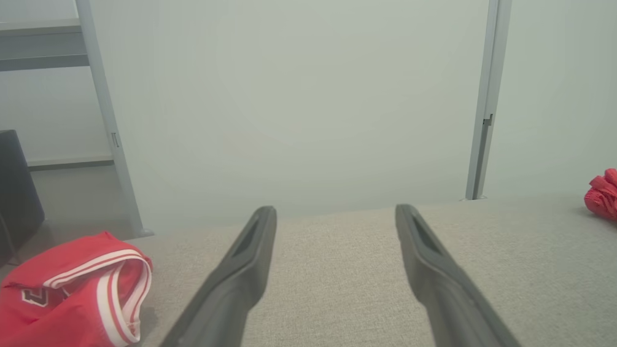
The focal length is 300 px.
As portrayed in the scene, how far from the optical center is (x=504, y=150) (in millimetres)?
880

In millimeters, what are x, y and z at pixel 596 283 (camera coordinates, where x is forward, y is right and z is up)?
(304, 334, -127)

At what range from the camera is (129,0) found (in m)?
0.691

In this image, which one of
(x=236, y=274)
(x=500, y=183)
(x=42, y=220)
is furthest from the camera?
(x=42, y=220)

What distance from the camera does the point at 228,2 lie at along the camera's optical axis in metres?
0.709

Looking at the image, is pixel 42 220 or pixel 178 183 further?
pixel 42 220

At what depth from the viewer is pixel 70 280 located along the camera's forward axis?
0.282 metres

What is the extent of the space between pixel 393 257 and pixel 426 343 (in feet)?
0.450

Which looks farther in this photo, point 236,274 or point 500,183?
point 500,183

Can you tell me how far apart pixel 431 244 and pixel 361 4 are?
2.566 ft

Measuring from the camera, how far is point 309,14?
73.0 cm

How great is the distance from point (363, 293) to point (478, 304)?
0.285 metres

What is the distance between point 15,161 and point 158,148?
1.130m

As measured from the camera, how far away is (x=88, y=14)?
27.28 inches

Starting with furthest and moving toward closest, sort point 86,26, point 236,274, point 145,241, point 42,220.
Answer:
point 42,220
point 86,26
point 145,241
point 236,274

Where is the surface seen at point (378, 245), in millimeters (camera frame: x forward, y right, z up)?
(421, 100, -103)

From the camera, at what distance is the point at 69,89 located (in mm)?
2517

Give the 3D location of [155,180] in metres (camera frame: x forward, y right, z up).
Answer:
(0.810, -0.389, -0.018)

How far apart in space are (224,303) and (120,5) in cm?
82.9

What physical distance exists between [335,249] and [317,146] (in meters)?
0.441

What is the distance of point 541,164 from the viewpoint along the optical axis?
0.907m

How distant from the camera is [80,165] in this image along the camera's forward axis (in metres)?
2.718

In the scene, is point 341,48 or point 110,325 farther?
point 341,48
